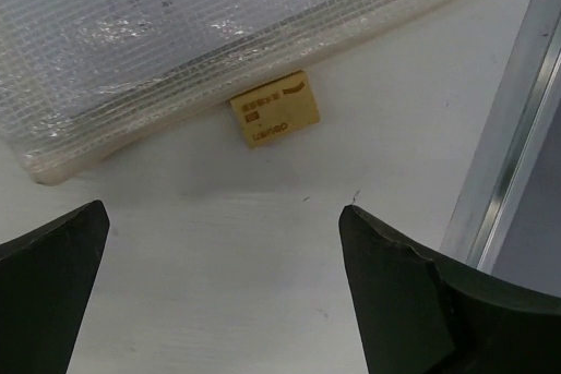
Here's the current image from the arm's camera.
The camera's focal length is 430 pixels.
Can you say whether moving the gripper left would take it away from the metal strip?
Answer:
yes
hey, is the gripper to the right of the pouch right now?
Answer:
yes
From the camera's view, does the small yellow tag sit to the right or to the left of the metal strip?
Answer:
left
